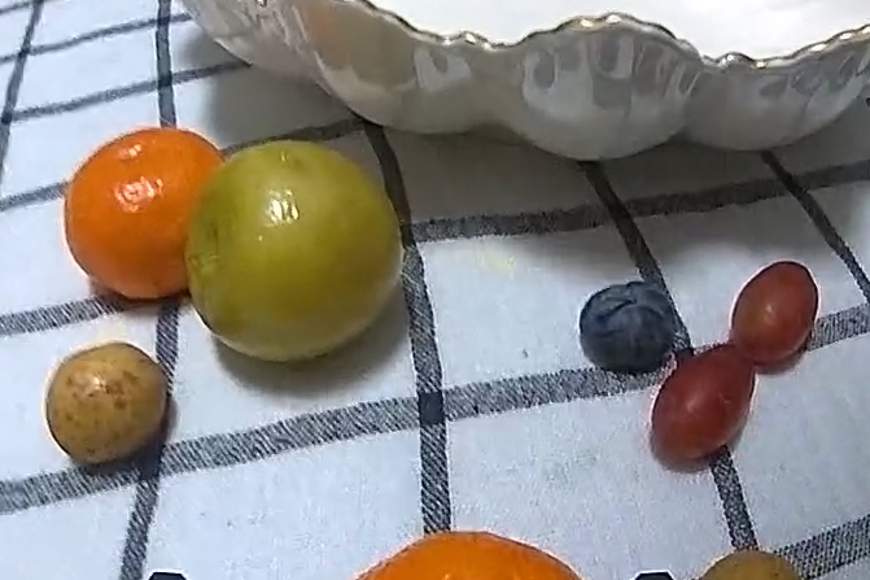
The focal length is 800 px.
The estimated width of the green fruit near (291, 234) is 4.6 cm.
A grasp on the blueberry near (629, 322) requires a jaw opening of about 2.2 cm.
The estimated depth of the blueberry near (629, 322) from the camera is 16.9 cm.
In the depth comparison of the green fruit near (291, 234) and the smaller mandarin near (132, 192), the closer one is the green fruit.
